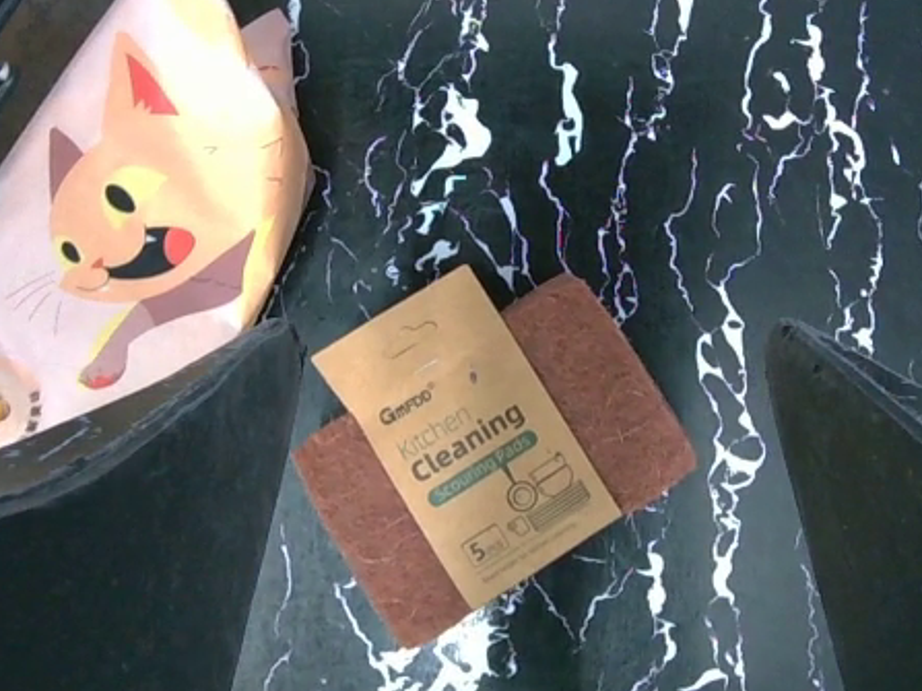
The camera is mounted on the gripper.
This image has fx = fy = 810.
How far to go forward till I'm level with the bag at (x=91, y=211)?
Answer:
~4.4 in
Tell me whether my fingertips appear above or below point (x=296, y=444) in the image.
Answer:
above
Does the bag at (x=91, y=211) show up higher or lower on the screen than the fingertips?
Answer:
higher
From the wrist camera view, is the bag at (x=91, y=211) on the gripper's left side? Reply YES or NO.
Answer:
YES
